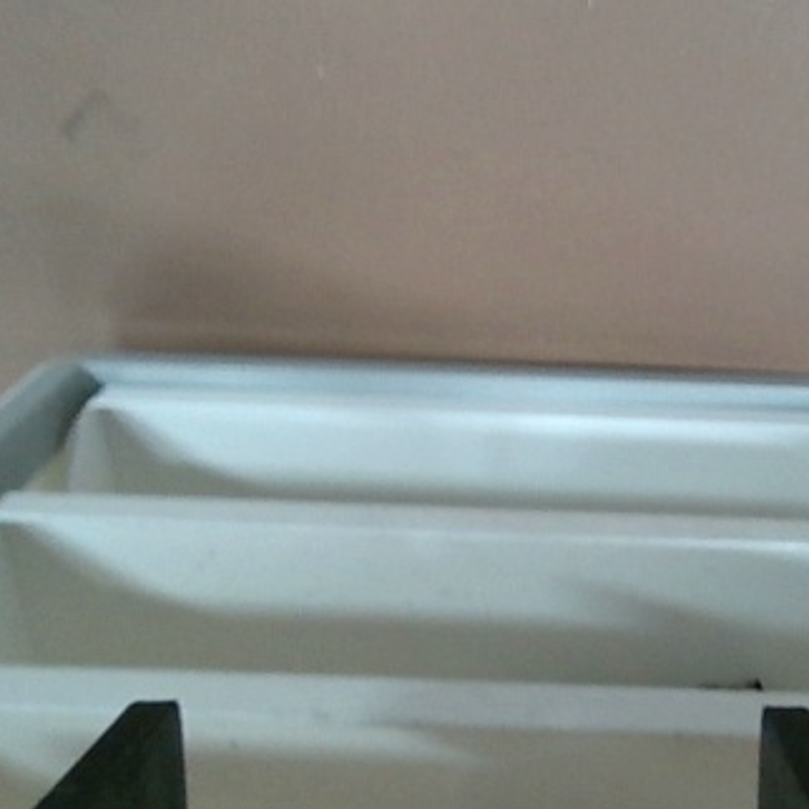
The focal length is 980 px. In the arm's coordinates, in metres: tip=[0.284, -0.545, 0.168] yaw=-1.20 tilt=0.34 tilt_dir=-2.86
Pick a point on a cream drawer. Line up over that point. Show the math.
Cream drawer: at (456, 787)
Going straight down, the gripper lands at: (516, 377)
Error right in the picture ~ -0.006 m
Error up in the picture ~ -0.028 m
Picture right, in the arm's axes = (cos(yaw), sin(yaw)) = (cos(-1.20), sin(-1.20)) = (0.362, -0.932)
Picture up, in the arm's axes = (-sin(yaw), cos(yaw)) = (0.932, 0.362)
Move = error right * picture right + error up * picture up = -0.006 * (0.362, -0.932) + (-0.028) * (0.932, 0.362) = (-0.028, -0.005) m
Target = tip + move = (0.284, -0.545) + (-0.028, -0.005) = (0.256, -0.550) m
Length of the move = sqrt((-0.028)**2 + (-0.005)**2) = 0.028 m
Already lined up (within 0.02 m)? 0.028 >= 0.02, so no
